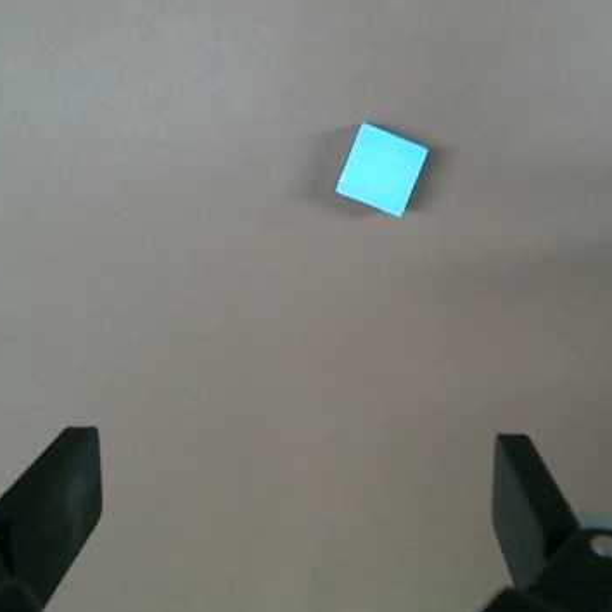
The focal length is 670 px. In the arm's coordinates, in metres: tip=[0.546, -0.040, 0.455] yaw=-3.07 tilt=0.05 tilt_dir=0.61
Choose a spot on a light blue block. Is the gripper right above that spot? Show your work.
Light blue block: pixel (382, 168)
Going straight down, the gripper lands at: (350, 226)
Gap right in the image ≈ 0.029 m
Gap up in the image ≈ 0.056 m
Image right, in the arm's axes = (cos(yaw), sin(yaw)) = (cos(-3.07), sin(-3.07)) = (-0.997, -0.072)
Image up, in the arm's axes = (-sin(yaw), cos(yaw)) = (0.072, -0.997)
Move = gap right × image right + gap up × image up = 0.029 × (-0.997, -0.072) + 0.056 × (0.072, -0.997) = (-0.025, -0.058) m
Goal = tip + move = (0.546, -0.040) + (-0.025, -0.058) = (0.521, -0.098) m
Length of the move = √((-0.025)² + (-0.058)²) = 0.063 m
Lined up (within 0.02 m)? 0.063 ≥ 0.02, so no
